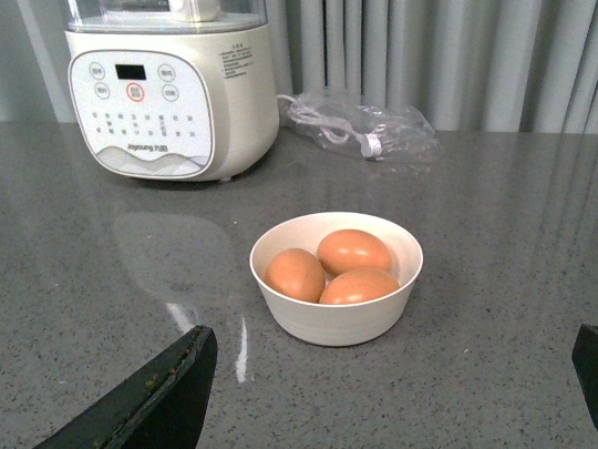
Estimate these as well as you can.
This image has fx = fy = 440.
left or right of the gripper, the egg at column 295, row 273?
Left
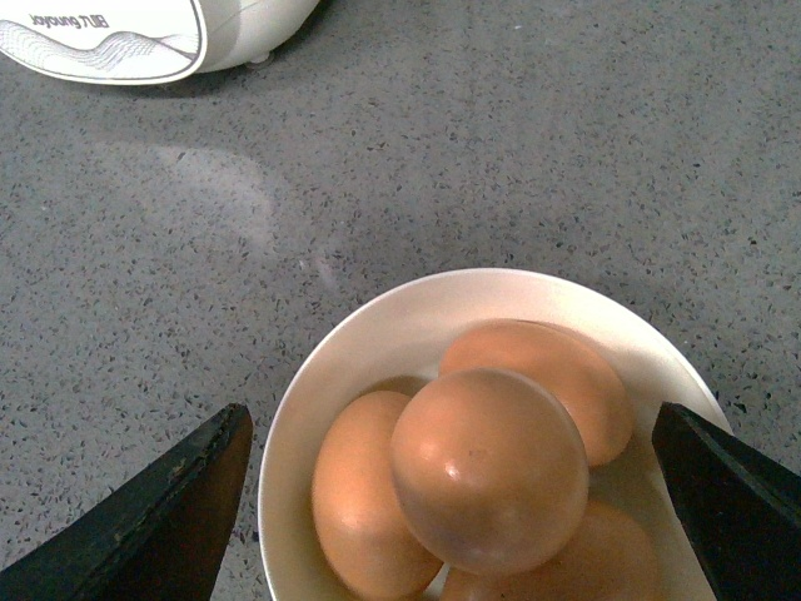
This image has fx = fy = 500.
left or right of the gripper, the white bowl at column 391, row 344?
Left
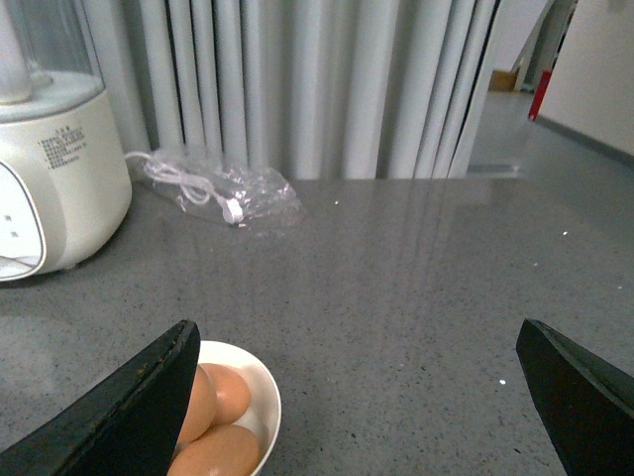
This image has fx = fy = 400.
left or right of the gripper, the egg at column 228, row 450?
Left
